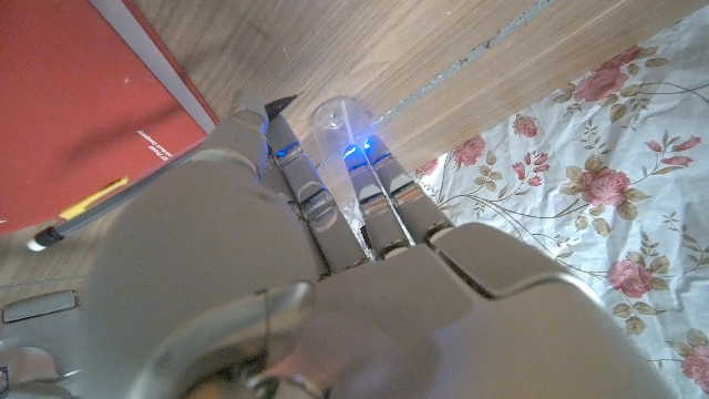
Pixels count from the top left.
Prompt: For this image, determine the depth of the cup near (337, 116).
Response: 27.0 centimetres

Prompt: Does the spot at (645, 36) appear deeper in the image than the notebook near (67, 100)?
Response: yes

Prompt: Give me the depth of the spot at (582, 87).
Response: 41.3 centimetres

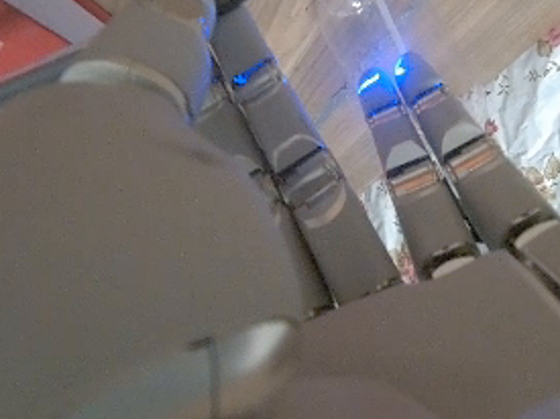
Prompt: For this image, determine the depth of the spot at (361, 165).
Response: 58.7 centimetres

Prompt: Does the spot at (485, 51) appear deeper in the image than the spot at (355, 165)?
Response: no

Prompt: Give me the depth of the spot at (497, 21).
Response: 38.6 centimetres

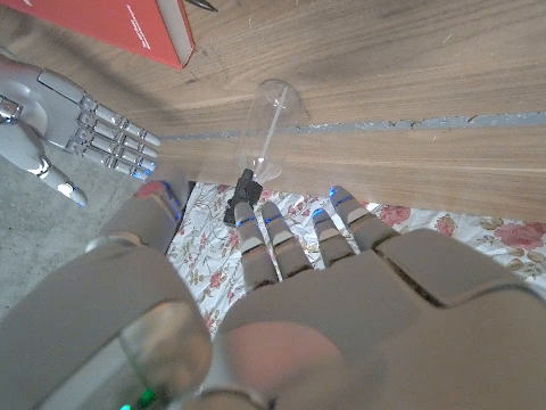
Prompt: For this image, determine the depth of the spot at (154, 68).
Response: 39.9 centimetres

Prompt: Does the spot at (29, 139) appear deeper in the image than the spot at (38, 222)?
Response: no

Prompt: Give me the depth of the spot at (60, 222).
Response: 79.3 centimetres

